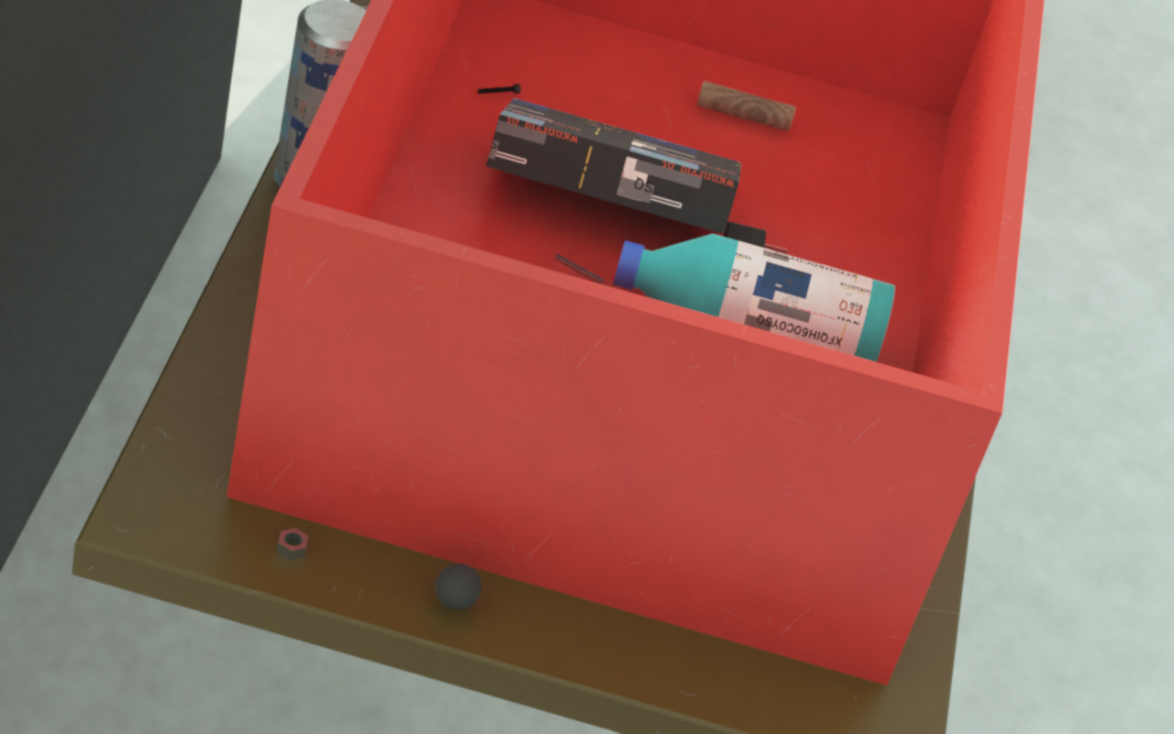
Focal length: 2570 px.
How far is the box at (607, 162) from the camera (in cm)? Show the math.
Actual size ≈ 16.4 cm
Edges: (495, 131), (734, 198)
Size in the image = √((734 - 495)² + (198 - 131)²) = 248 px
Distance = focal length · actual size / size in the image = 2570 · 16.4 / 248 = 170.0 cm
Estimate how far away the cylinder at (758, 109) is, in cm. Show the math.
Actual size ≈ 6.9 cm
Edges: (700, 93), (791, 119)
Size in the image = √((791 - 700)² + (119 - 93)²) = 95 px
Distance = focal length · actual size / size in the image = 2570 · 6.9 / 95 = 186.7 cm
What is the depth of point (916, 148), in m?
1.90
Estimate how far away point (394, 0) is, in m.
1.53
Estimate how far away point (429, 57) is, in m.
1.81
